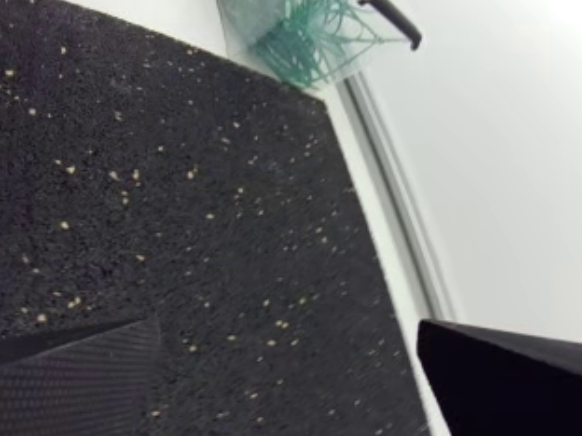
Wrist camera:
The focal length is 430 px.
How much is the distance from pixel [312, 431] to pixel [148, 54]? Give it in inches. 13.6 in
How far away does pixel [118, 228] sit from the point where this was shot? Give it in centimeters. 25.8 cm
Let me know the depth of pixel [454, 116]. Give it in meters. 0.571 m
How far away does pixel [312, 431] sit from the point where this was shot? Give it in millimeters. 304 mm
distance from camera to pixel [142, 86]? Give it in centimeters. 32.3 cm
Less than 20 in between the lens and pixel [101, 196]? yes
